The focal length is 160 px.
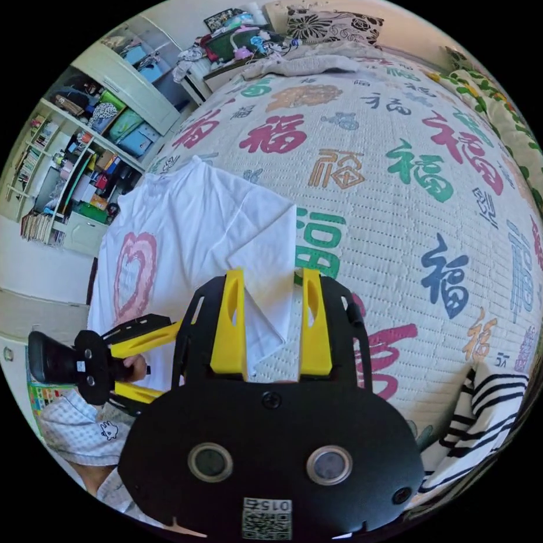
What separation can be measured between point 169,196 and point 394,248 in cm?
42.1

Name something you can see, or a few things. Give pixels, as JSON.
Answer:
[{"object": "bed cover", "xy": [402, 107]}]

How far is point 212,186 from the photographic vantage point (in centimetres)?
26.3

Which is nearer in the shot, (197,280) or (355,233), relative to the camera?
(355,233)

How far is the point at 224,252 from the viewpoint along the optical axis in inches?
8.70

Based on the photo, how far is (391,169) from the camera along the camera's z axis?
15.8 cm

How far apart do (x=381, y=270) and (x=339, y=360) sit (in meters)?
0.128

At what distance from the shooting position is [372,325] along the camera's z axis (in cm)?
14.2

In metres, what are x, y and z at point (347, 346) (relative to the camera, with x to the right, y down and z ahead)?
(0.035, 0.034, 0.065)

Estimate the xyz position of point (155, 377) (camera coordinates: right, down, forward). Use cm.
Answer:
(-22.8, 20.6, 23.0)

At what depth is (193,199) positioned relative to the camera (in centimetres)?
27.1

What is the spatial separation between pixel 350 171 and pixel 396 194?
0.067 meters

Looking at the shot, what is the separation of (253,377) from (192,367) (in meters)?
0.144

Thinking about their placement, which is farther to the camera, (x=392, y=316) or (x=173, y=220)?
(x=173, y=220)

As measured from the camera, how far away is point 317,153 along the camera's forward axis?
204 millimetres

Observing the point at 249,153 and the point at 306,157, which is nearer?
the point at 306,157

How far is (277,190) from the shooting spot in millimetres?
211

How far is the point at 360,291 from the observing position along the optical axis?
0.153 m
